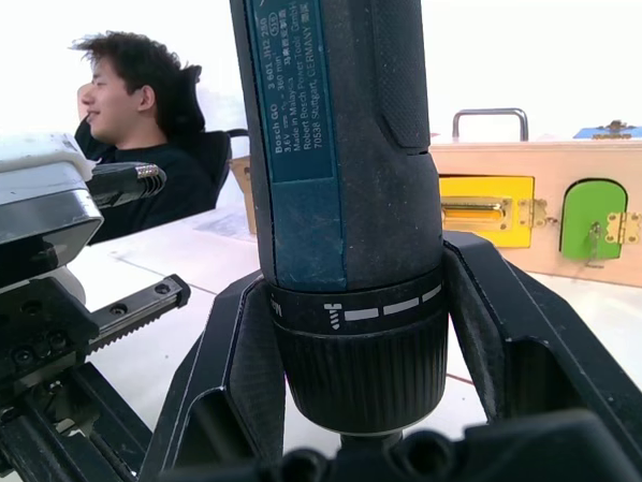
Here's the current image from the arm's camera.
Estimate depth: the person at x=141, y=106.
91.3cm
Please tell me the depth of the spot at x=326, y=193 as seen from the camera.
7.2cm
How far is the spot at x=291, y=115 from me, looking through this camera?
7.1cm
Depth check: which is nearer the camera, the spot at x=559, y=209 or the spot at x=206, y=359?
The spot at x=206, y=359
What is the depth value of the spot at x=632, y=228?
33.0cm
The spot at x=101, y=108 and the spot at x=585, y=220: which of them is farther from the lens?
The spot at x=101, y=108
